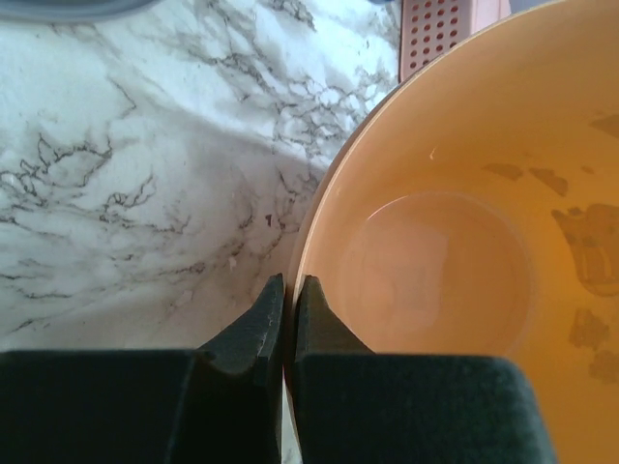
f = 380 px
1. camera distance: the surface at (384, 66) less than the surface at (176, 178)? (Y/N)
N
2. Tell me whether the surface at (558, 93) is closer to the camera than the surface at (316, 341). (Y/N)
N
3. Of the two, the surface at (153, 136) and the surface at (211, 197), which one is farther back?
the surface at (211, 197)
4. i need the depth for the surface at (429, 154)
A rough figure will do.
about 20 cm
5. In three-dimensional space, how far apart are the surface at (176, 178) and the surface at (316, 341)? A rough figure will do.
about 16 cm
